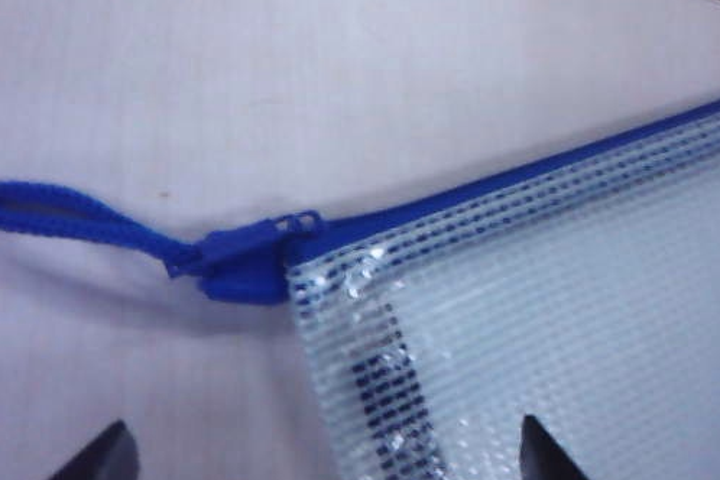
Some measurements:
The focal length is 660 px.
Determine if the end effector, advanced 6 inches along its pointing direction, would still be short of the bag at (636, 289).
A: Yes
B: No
B
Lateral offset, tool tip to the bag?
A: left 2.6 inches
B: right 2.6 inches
B
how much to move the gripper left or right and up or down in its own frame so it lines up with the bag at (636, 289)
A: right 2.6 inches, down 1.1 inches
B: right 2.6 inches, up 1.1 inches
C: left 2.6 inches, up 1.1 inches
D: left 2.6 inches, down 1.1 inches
A
